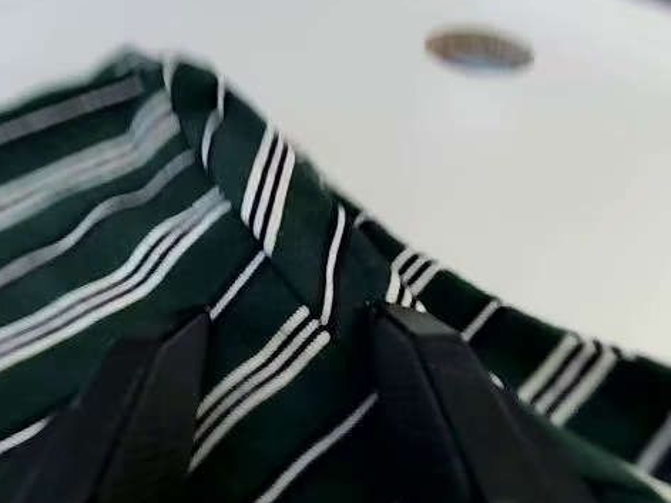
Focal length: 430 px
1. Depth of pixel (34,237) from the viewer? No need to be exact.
4 in.
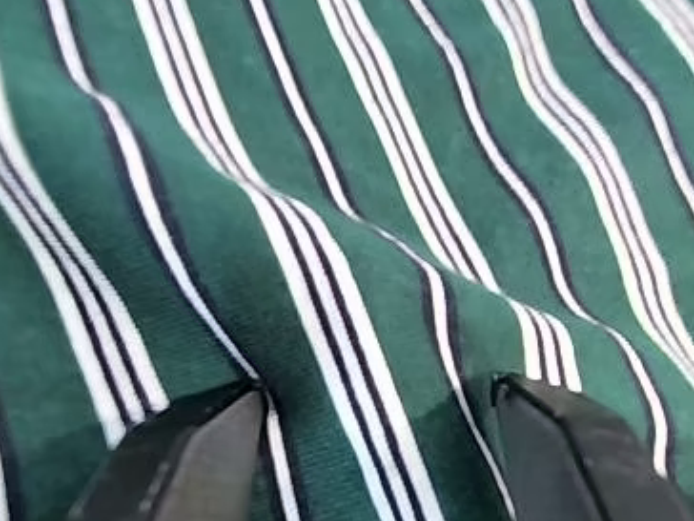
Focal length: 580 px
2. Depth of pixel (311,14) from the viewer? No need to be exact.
5 in.
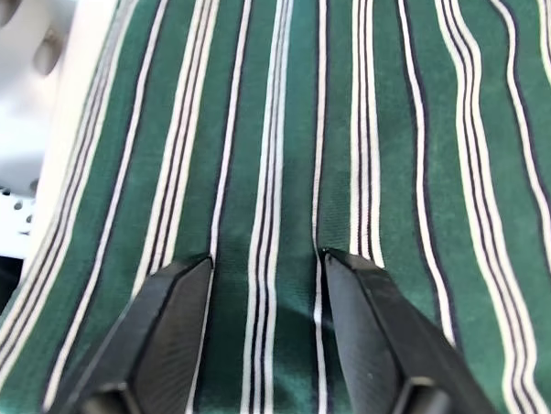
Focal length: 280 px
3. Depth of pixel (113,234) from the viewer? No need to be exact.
4 in.
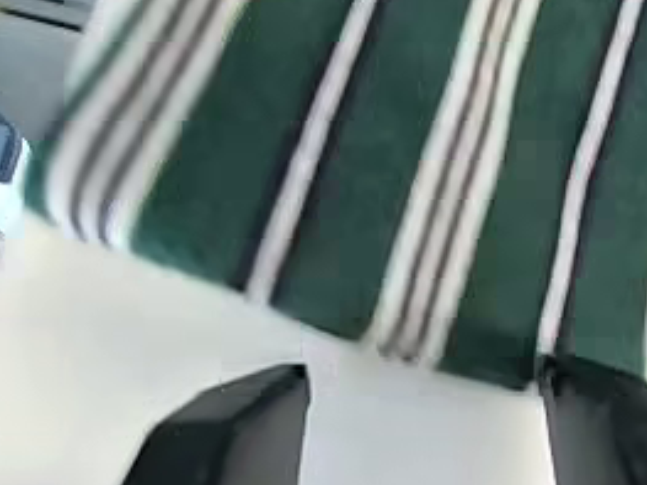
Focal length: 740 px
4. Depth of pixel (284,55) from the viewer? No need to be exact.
4 in.
